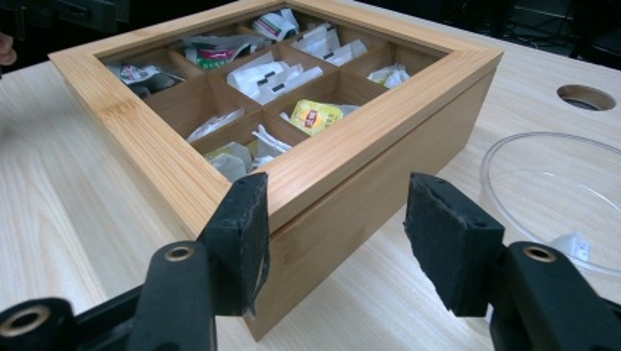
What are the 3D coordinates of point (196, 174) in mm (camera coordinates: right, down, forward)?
(-48, 0, 134)

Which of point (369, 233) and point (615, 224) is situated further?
point (369, 233)

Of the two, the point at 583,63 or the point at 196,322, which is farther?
the point at 583,63

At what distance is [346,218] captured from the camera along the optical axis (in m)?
0.173

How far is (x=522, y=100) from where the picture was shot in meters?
0.325

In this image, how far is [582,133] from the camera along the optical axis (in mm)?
285

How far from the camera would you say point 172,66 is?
27.1cm

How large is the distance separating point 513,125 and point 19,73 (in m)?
0.590

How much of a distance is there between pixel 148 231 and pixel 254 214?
0.608 feet

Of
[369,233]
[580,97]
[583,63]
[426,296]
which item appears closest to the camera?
[426,296]

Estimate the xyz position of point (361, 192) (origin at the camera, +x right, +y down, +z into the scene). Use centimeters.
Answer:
(2.7, 0.9, 16.8)

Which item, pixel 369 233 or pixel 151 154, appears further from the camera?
pixel 369 233

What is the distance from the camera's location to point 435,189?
0.083m

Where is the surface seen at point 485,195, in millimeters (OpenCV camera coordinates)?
(68, 8, 123)

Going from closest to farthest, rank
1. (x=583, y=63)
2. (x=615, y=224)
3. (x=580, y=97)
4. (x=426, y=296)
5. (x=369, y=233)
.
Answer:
(x=615, y=224), (x=426, y=296), (x=369, y=233), (x=580, y=97), (x=583, y=63)

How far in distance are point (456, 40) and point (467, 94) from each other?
5.2cm

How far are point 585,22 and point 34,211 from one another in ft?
7.766

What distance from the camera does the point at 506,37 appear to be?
1819 mm

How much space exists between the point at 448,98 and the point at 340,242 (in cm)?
10.6

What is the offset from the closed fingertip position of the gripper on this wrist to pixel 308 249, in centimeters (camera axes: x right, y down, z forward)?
(-1.0, 3.0, 4.5)

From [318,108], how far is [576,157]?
13.8cm

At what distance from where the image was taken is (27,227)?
23.6 cm

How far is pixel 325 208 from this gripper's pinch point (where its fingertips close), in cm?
3.8

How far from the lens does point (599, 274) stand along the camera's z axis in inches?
3.79

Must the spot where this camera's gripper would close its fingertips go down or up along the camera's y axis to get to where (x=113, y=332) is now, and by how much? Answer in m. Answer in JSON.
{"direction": "down", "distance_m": 0.024}

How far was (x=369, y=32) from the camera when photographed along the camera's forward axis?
271mm

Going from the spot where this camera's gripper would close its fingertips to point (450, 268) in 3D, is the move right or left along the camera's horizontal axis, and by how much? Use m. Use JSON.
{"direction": "right", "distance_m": 0.023}
